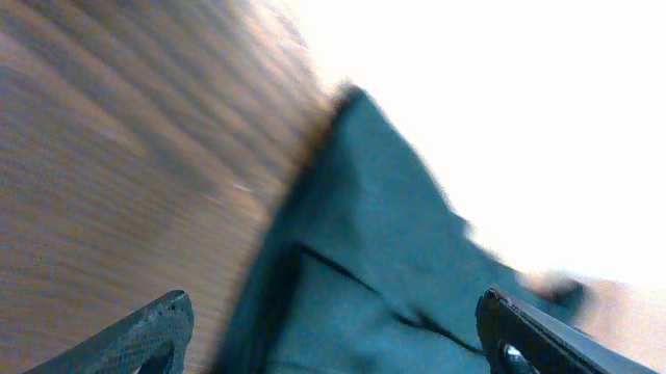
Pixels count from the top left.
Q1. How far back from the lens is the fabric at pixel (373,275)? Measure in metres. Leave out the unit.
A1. 0.179

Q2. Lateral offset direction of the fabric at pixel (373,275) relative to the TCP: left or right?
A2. right

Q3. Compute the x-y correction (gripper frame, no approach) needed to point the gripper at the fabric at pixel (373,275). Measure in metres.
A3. right 0.020, down 0.048

